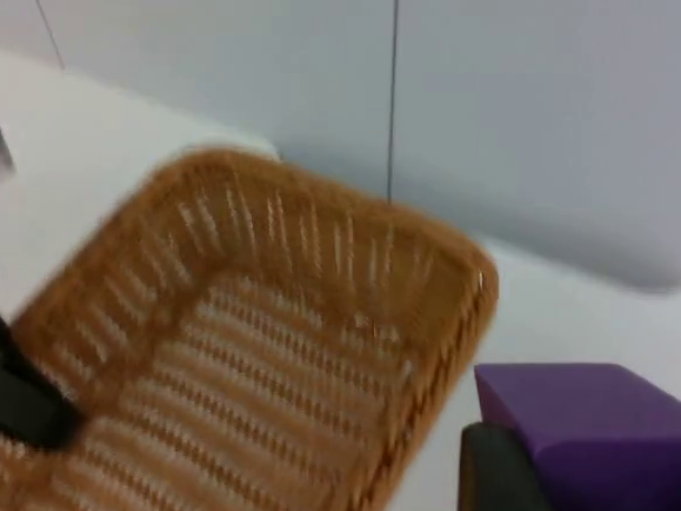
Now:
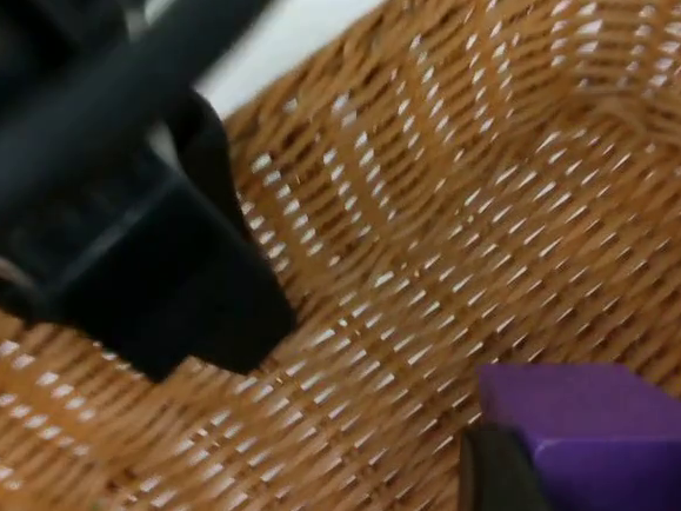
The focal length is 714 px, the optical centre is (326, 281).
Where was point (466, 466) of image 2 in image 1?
on the gripper
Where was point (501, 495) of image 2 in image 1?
on the gripper
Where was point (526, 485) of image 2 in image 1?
on the gripper
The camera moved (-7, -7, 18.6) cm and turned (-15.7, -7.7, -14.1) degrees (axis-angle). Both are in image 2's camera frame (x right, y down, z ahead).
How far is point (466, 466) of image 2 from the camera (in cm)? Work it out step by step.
Same point in image 1: it moves with the camera, so can't triangulate
Depth ≈ 10.8 cm
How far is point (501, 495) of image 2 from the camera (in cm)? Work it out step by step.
Same point in image 1: it moves with the camera, so can't triangulate
Depth ≈ 9.3 cm
